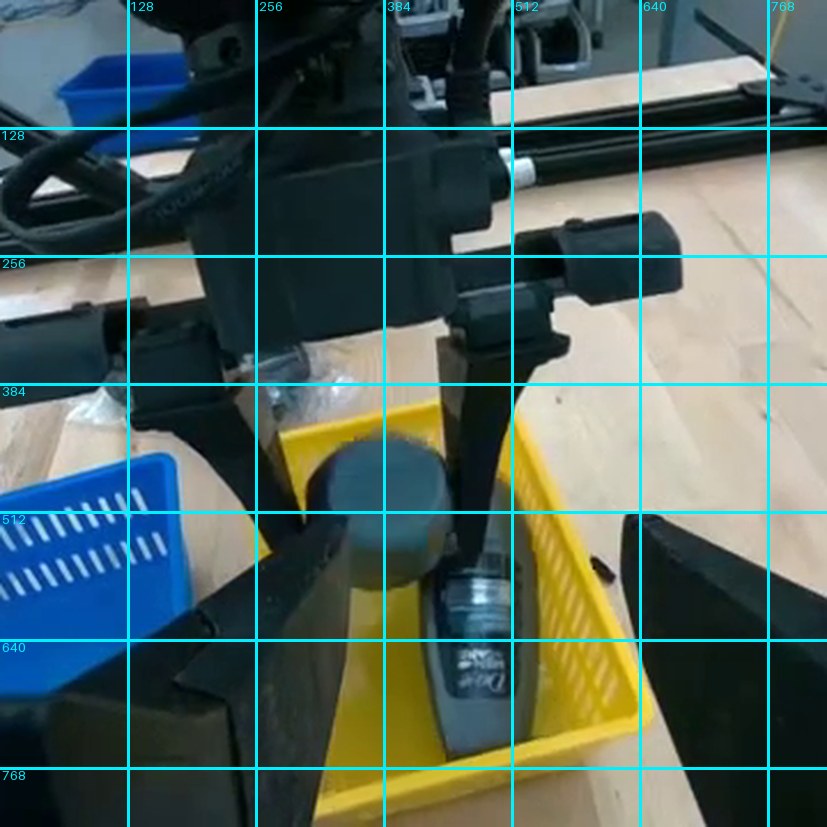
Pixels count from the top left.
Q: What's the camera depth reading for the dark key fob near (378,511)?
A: Somewhere near 7.8 inches.
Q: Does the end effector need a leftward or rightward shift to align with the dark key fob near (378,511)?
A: It's left for the dark key fob near (378,511).
